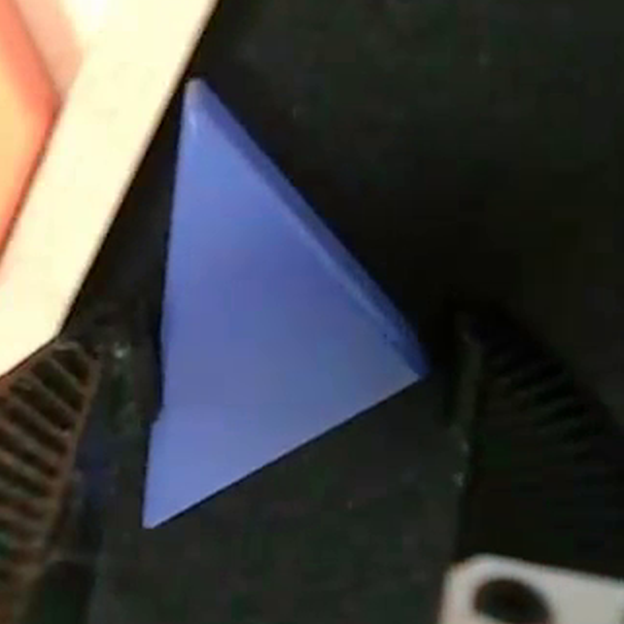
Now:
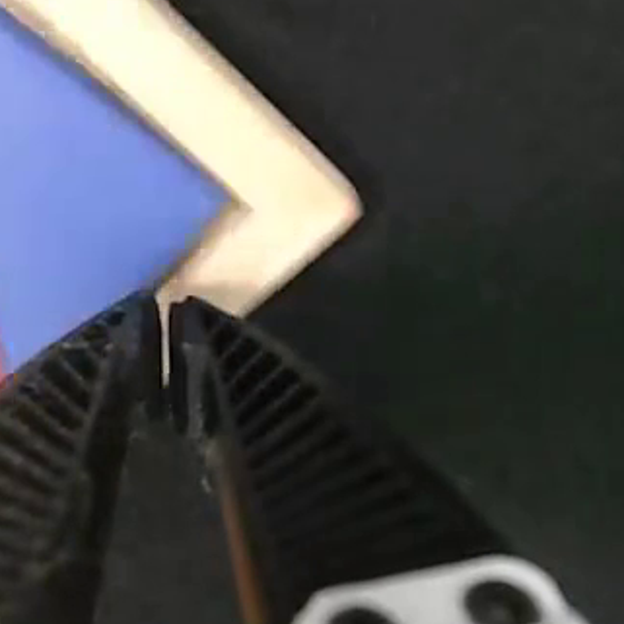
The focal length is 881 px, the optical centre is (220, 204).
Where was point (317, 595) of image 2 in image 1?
on the gripper
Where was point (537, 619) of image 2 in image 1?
on the gripper
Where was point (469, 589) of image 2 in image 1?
on the gripper
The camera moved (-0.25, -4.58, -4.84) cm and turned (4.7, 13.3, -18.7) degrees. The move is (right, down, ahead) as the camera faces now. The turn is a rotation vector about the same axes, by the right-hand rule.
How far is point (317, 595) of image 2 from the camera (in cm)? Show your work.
Match in image 1: it moves with the camera, so can't triangulate
Estimated depth ≈ 7.9 cm
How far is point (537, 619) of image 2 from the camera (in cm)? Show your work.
Match in image 1: it moves with the camera, so can't triangulate
Estimated depth ≈ 7.6 cm
